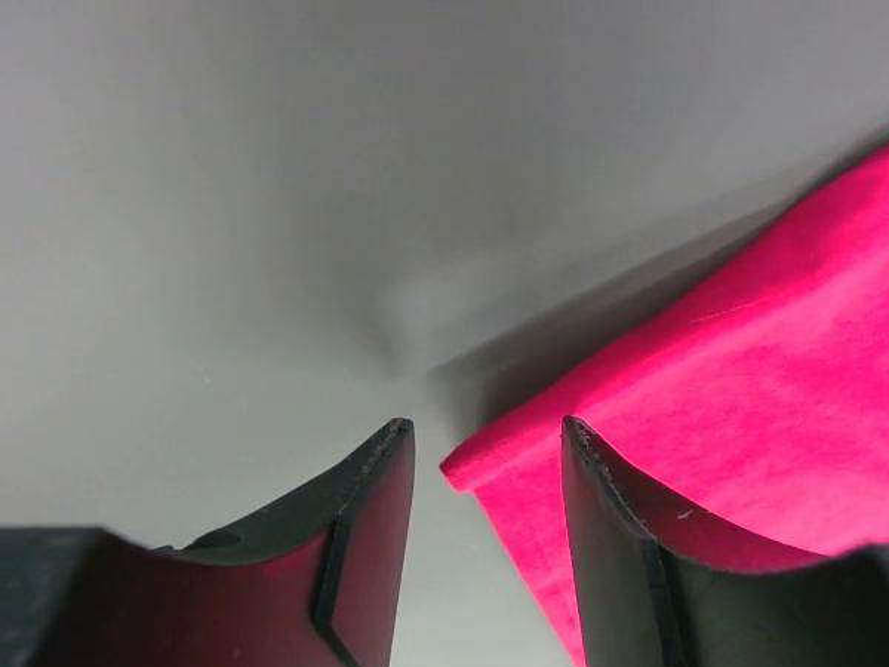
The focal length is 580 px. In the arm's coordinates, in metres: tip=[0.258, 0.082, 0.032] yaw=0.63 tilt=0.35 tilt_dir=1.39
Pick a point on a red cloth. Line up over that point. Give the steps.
Red cloth: at (781, 396)
Spot straight below the gripper: (468, 384)
Error right in the picture ≈ 0.108 m
Error up in the picture ≈ -0.025 m
Picture right, in the arm's axes = (cos(yaw), sin(yaw)) = (cos(0.63), sin(0.63)) = (0.808, 0.589)
Picture up, in the arm's axes = (-sin(yaw), cos(yaw)) = (-0.589, 0.808)
Move = error right × picture right + error up × picture up = 0.108 × (0.808, 0.589) + (-0.025) × (-0.589, 0.808) = (0.102, 0.043) m
Target = tip + move = (0.258, 0.082) + (0.102, 0.043) = (0.360, 0.125) m
Distance to move = √(0.102² + 0.043²) = 0.111 m
Lined up already (within 0.02 m)? 0.111 ≥ 0.02, so no
